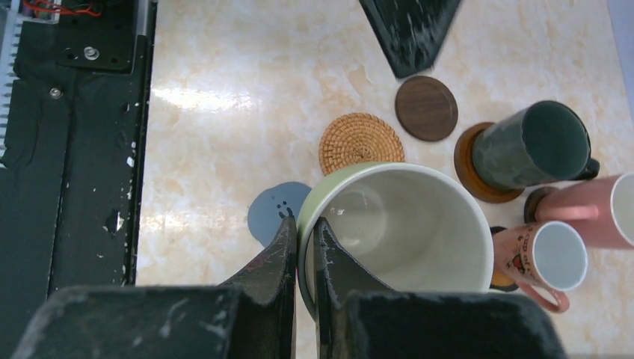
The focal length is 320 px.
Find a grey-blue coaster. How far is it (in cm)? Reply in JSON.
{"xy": [273, 209], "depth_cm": 35.5}
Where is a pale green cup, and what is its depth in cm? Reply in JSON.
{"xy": [396, 224], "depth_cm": 17.6}
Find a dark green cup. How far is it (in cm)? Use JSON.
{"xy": [523, 146], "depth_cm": 33.2}
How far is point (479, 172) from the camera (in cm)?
40.5
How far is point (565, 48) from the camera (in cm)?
50.7
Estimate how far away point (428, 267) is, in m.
0.160
